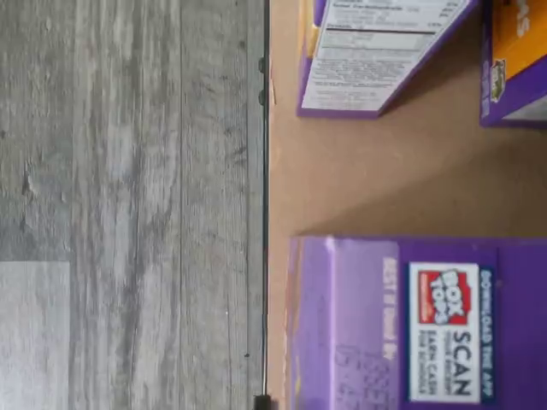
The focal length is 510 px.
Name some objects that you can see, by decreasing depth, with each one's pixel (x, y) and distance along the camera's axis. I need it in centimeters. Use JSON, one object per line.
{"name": "purple cardboard box", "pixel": [514, 66], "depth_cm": 25.9}
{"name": "purple cardboard box", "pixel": [357, 55], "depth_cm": 19.8}
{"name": "purple cardboard box", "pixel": [408, 323], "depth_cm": 9.8}

